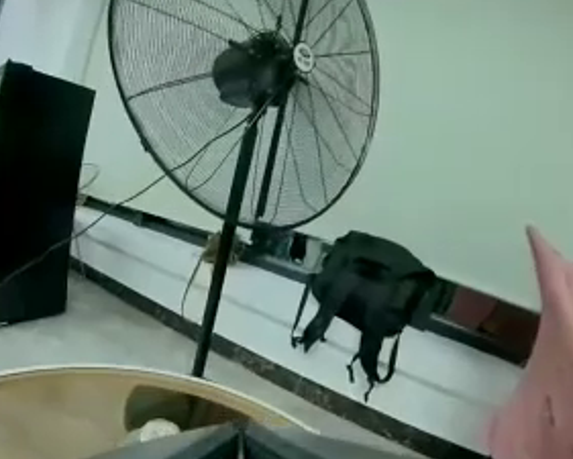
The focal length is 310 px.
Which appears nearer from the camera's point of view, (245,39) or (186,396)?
(186,396)

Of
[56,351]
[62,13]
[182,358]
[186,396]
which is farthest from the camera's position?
[62,13]

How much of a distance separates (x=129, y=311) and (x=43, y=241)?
615 millimetres

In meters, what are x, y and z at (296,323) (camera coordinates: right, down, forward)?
(0.046, 0.375, 1.202)

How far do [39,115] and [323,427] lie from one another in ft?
5.459

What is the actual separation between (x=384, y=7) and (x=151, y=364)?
189.9 centimetres

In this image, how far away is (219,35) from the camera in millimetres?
623

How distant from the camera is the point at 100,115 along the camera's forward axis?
2.008 m

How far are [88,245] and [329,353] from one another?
5.241ft

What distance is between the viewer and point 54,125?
101.8 cm

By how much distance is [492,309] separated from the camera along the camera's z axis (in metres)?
1.188

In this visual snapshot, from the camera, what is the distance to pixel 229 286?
1349 mm

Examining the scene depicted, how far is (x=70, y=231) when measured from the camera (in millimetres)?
1188

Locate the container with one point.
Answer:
(162, 433)

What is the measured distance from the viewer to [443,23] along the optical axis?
47.02 inches

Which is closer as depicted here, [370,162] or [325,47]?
[325,47]

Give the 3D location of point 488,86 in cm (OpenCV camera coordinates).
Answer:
(82.6, -59.0, 113.9)

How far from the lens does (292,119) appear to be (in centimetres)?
80.5

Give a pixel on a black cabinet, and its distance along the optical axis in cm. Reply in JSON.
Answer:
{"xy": [23, 194], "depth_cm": 96.4}
